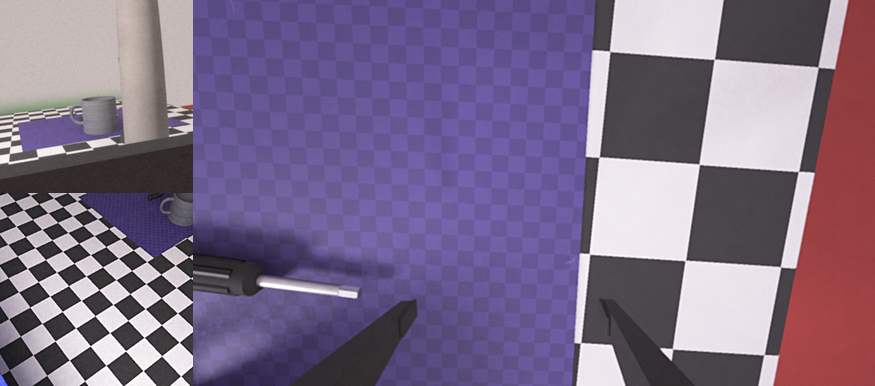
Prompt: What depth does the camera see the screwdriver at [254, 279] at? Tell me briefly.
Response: Maybe 18.2 cm.

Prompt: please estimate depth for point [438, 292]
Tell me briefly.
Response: Maybe 19.7 cm.

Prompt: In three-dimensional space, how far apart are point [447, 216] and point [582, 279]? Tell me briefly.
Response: Best guess: 8.3 cm.

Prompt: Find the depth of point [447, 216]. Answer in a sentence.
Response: It's 19.1 cm away.

